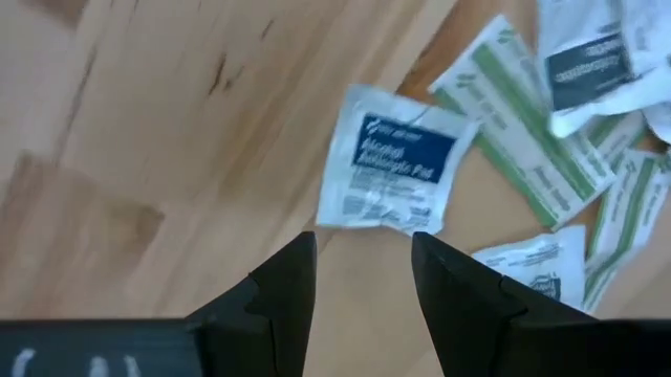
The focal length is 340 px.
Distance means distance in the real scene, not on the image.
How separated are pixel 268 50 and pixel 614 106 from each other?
126 millimetres

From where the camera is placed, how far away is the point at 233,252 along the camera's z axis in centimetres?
12.2

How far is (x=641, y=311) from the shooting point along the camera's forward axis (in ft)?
0.60

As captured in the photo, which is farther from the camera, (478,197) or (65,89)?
(478,197)

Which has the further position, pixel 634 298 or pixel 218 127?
pixel 634 298

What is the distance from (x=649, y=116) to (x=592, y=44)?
0.04 meters

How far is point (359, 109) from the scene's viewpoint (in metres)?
0.11

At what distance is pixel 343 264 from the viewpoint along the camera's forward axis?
133mm

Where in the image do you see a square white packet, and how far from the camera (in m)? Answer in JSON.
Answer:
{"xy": [389, 173], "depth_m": 0.120}

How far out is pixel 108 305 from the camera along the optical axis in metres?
0.12

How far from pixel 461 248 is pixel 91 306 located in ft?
0.47

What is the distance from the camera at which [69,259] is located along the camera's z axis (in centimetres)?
11.2

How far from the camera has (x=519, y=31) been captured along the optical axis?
0.11 meters

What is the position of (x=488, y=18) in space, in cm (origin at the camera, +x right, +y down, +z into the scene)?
(4.9, -5.6, 10.9)

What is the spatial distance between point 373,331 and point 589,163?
0.372 feet

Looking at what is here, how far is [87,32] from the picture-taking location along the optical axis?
0.294ft

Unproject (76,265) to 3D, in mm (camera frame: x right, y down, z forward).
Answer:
(-88, 25, 113)

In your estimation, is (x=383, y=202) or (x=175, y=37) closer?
(x=175, y=37)
